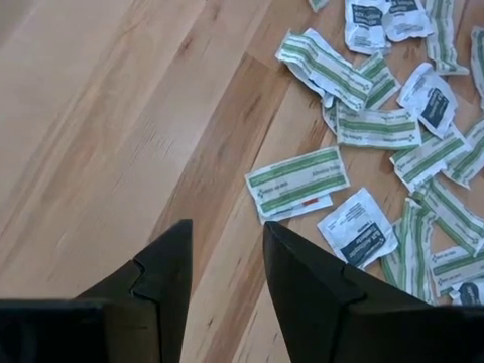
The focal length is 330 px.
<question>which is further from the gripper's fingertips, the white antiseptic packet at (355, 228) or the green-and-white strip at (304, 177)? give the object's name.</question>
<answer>white antiseptic packet</answer>
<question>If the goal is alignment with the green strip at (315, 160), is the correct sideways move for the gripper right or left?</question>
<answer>right</answer>
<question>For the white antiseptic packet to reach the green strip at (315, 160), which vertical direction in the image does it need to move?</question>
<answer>up</answer>
